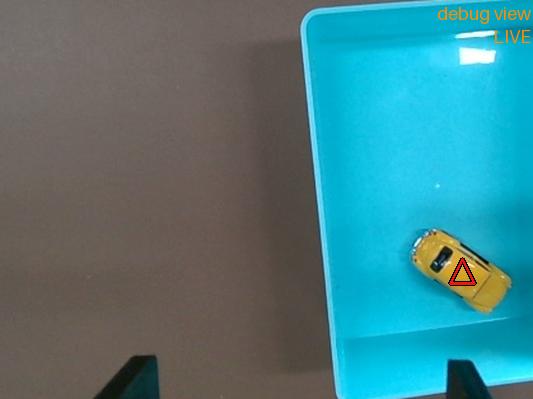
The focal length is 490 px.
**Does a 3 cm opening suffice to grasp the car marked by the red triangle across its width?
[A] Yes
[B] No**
[B] No

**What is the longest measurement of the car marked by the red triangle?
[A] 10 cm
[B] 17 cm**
[A] 10 cm

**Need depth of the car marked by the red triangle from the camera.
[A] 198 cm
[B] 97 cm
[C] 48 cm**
[C] 48 cm

